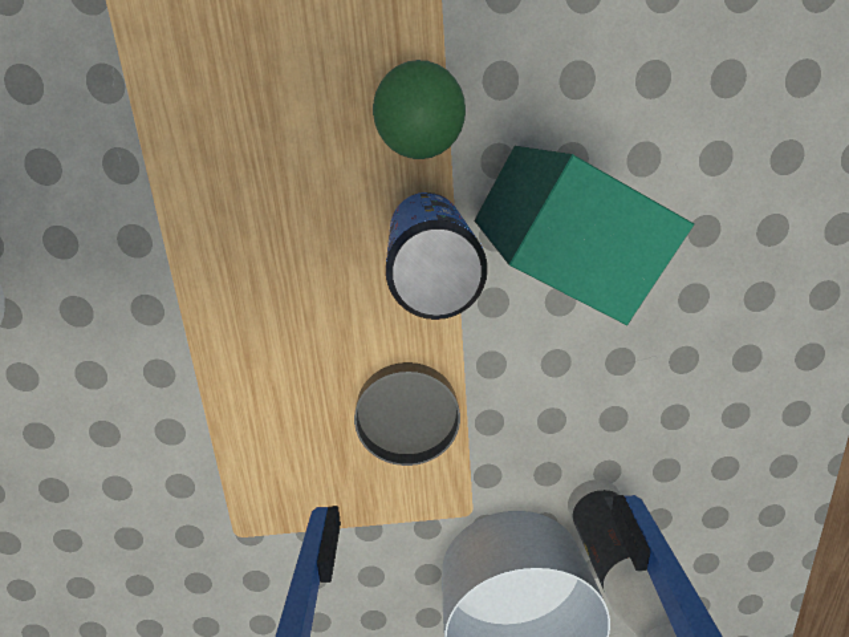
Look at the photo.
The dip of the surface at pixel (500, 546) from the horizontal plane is 88 degrees.
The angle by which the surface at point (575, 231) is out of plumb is 90 degrees.
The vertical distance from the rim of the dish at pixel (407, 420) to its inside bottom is 14 mm.
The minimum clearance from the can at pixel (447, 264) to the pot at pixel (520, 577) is 237 mm.
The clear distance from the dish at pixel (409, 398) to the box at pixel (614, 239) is 119 mm.
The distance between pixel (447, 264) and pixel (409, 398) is 193 mm.
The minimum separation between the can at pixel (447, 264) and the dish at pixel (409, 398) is 82 mm.
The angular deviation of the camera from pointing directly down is 19 degrees.
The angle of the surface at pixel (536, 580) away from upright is 90 degrees.
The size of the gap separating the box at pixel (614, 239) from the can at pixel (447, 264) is 9 mm.
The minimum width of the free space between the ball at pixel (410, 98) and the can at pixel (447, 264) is 24 mm.
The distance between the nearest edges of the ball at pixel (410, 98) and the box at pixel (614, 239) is 41 mm.
